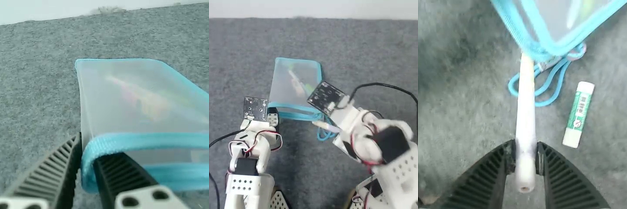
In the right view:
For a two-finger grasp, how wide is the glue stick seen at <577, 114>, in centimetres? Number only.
2.0
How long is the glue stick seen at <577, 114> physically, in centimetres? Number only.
8.3
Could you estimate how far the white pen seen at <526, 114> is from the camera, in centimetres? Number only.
15.4
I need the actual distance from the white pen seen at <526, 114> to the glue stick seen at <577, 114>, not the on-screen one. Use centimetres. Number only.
12.5
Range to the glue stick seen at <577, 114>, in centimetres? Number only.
26.5
